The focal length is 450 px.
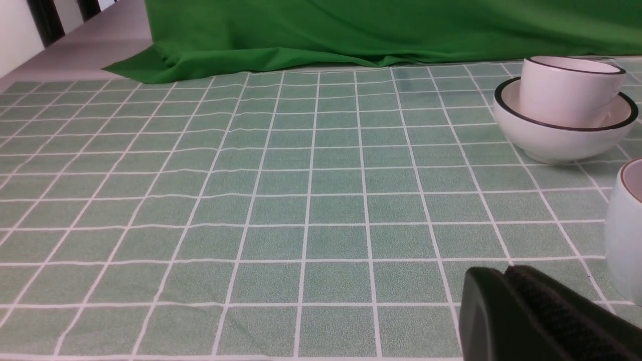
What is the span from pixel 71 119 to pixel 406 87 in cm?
39.1

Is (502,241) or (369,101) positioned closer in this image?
(502,241)

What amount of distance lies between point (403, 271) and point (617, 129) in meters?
0.202

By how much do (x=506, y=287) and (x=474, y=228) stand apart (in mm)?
244

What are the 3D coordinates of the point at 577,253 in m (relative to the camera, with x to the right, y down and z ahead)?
(0.174, 0.046, 0.312)

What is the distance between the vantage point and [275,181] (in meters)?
0.399

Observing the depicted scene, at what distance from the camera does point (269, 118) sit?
0.497m

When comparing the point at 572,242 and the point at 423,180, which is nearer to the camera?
the point at 572,242

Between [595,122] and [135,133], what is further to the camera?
[135,133]

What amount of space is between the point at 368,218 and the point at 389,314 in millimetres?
93

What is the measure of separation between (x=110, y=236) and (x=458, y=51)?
477 mm

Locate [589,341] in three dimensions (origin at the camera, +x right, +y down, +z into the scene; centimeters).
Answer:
(5.0, 2.9, 8.4)

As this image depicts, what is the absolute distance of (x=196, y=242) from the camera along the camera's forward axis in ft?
1.109

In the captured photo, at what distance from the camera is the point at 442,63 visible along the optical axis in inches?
23.74

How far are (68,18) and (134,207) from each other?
823mm

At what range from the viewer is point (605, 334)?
0.262ft

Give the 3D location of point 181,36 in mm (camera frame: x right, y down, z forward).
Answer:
(-189, -201, 610)

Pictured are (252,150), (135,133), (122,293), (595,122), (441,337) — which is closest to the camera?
(441,337)

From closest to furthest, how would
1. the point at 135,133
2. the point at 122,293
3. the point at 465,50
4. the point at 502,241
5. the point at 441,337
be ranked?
the point at 441,337, the point at 122,293, the point at 502,241, the point at 135,133, the point at 465,50

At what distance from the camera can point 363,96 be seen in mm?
534

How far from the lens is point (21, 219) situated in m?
0.371

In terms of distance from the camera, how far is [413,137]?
0.450 meters

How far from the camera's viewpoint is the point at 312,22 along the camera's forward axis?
597mm
